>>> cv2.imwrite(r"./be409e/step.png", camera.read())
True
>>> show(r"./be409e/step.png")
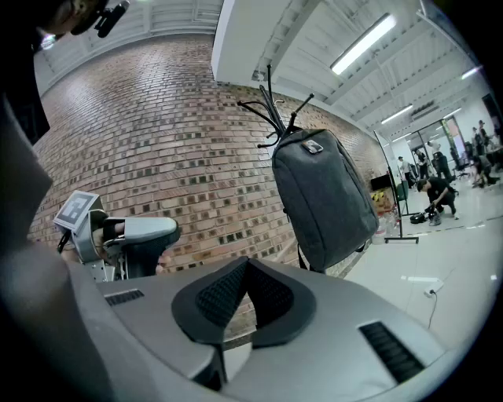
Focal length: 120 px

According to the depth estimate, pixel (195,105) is 854 mm from the camera.
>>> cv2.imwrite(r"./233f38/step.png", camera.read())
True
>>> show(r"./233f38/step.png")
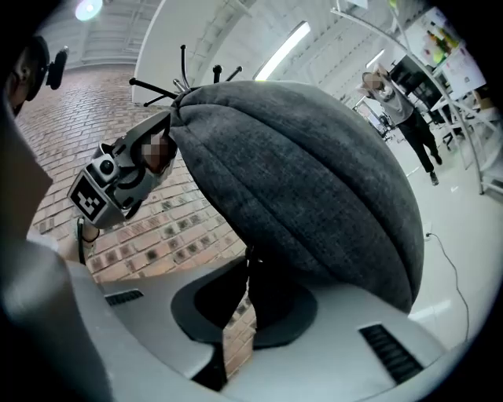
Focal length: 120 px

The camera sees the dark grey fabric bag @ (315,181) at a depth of 59 mm.
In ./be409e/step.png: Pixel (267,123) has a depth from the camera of 1083 mm.
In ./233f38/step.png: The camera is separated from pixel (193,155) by 92 mm.
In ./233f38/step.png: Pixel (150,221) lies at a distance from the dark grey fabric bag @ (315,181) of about 613 mm.
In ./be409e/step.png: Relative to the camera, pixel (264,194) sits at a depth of 916 mm.
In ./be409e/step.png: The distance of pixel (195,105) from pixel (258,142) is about 679 mm.
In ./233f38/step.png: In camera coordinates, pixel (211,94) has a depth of 89 mm.
